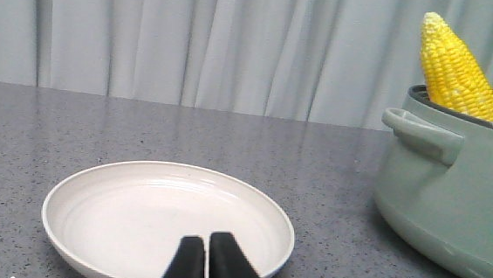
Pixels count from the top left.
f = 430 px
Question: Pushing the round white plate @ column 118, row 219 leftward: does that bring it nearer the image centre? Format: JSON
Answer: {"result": "no"}

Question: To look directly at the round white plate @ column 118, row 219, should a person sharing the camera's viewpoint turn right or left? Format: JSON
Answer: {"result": "left"}

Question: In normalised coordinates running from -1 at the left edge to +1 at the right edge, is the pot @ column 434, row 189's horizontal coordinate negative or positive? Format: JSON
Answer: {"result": "positive"}

